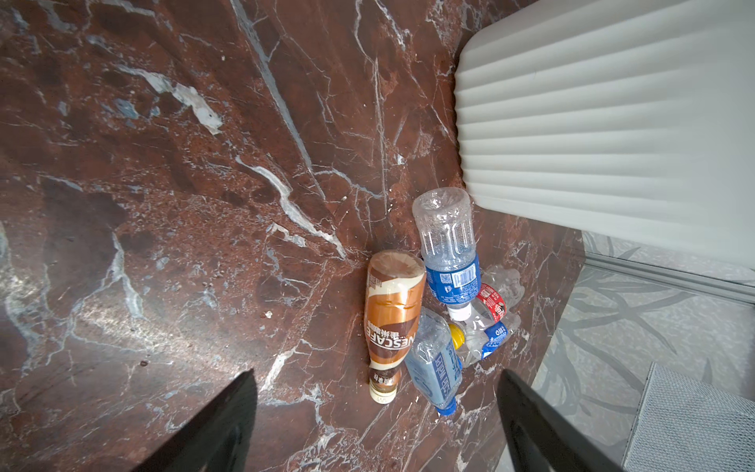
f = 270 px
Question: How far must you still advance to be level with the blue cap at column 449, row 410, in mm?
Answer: roughly 167 millimeters

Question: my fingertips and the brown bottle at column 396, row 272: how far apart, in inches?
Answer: roughly 6 inches

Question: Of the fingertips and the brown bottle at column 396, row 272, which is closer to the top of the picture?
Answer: the brown bottle at column 396, row 272

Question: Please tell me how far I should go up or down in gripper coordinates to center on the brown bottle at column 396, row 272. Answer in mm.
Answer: down 51 millimeters

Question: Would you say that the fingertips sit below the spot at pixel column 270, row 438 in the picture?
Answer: no

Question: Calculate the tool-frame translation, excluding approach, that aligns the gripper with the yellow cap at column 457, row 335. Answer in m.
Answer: right 0.11 meters, then down 0.18 meters

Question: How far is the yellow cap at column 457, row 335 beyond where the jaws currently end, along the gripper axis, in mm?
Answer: roughly 196 millimeters

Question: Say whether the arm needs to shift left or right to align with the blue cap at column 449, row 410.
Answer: right

